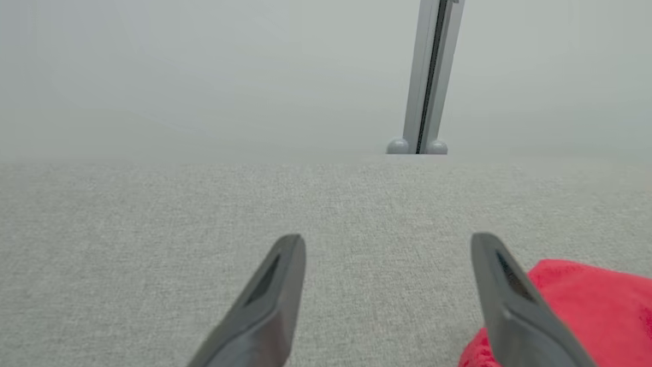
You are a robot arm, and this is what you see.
whats closer to the camera pixel (189, 66) or pixel (133, 348)
Use a full sentence. -> When pixel (189, 66) and pixel (133, 348) are compared by distance to the camera, the closer is pixel (133, 348).
Which is the closer of the two, pixel (151, 60) or pixel (488, 173)? Use a full sentence. -> Of pixel (151, 60) and pixel (488, 173), the lower depth value goes to pixel (488, 173).
Depth estimate for pixel (39, 52), please. Measure in metres. Use a full sentence. -> Pixel (39, 52) lies at roughly 0.667 meters from the camera.
What's the spatial distance between pixel (151, 60) and pixel (189, 66), in metres? Use a full sentence. -> The vector from pixel (151, 60) to pixel (189, 66) has a length of 0.052 meters.
Depth estimate for pixel (51, 153), please. Measure in metres. Use a full sentence. -> The distance between the lens and pixel (51, 153) is 0.743 meters.
Would pixel (321, 106) be more than 0.3 meters from the camera in this shot? Reply YES or NO. -> YES
Estimate how far pixel (321, 106) lies from pixel (39, 52) in the physical scene. Measure in metres. Use a full sentence. -> The distance of pixel (39, 52) from pixel (321, 106) is about 0.401 meters.
What's the spatial distance between pixel (51, 153) and pixel (133, 348), in metres? Use a full sentence. -> As the crow flies, pixel (51, 153) to pixel (133, 348) is 0.644 meters.
